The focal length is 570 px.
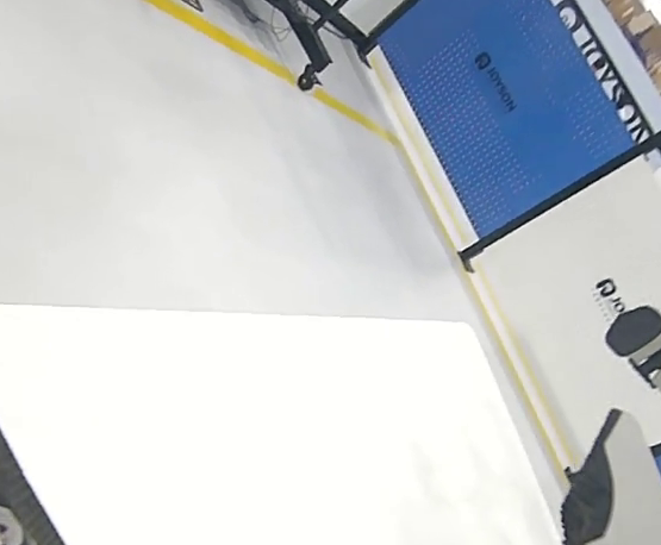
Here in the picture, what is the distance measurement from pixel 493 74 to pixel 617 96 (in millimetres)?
703

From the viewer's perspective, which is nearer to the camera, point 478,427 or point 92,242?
point 478,427

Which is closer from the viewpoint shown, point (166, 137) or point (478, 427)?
point (478, 427)

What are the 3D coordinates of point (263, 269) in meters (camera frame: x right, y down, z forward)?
(-0.198, -0.007, 1.728)

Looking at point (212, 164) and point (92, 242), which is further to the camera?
point (212, 164)

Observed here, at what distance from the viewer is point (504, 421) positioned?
2.877ft

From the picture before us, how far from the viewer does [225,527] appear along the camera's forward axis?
0.339 metres

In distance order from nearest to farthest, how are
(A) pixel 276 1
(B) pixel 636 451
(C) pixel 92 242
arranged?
1. (B) pixel 636 451
2. (C) pixel 92 242
3. (A) pixel 276 1

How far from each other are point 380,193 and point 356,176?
202mm

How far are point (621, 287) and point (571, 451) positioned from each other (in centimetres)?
96.3

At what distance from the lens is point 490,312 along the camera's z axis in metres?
3.443

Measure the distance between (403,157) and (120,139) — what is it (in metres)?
2.292

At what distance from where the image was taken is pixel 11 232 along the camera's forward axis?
43.10 inches

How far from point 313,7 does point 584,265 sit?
6.766 feet

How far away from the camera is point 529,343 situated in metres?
3.399

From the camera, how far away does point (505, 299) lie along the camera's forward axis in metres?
3.503

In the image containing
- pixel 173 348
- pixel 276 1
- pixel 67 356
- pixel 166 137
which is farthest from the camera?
pixel 276 1

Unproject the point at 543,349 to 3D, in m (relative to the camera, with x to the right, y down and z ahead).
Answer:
(1.248, 0.444, 3.345)

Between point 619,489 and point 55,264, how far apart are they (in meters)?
1.197

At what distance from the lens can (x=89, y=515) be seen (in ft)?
0.892

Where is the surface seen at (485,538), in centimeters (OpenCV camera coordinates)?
(18.6, 31.2, 63.6)

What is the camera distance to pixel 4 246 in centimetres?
106.3

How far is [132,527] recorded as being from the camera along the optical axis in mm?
288
